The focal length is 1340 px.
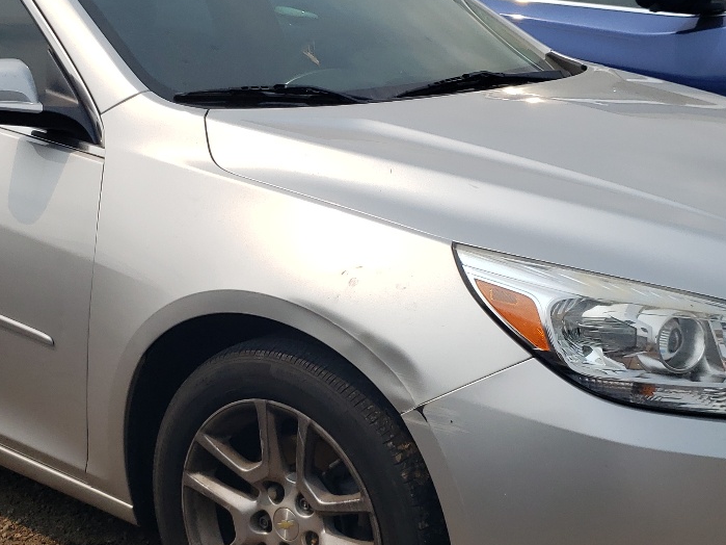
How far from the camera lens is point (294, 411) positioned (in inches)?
103

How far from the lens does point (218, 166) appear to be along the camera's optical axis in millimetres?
2833

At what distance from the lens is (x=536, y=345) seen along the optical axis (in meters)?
2.39

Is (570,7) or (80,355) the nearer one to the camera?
(80,355)

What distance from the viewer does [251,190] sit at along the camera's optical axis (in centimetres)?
276

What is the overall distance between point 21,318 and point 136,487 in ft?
1.55

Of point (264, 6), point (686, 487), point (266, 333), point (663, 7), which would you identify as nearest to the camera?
point (686, 487)

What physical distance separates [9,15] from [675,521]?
78.6 inches

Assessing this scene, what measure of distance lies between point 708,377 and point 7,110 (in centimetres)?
164

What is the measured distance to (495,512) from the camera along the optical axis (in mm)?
2389

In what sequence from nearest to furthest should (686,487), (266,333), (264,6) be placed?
(686,487) → (266,333) → (264,6)

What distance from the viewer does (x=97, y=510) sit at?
3.70 meters

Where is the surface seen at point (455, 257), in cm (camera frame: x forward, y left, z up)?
(250, -17, 3)

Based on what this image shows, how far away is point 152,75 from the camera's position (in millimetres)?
3082

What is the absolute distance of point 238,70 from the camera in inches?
126

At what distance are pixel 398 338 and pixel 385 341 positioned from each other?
0.03 meters

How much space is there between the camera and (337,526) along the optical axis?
105 inches

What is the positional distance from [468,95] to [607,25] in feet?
8.54

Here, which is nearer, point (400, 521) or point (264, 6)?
point (400, 521)

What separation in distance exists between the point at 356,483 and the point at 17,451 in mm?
1037

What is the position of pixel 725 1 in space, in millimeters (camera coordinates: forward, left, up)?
(5610, -1488, 1108)

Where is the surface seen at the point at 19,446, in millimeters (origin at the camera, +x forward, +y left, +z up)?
(3211, 837, -423)

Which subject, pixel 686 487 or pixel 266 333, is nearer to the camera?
pixel 686 487
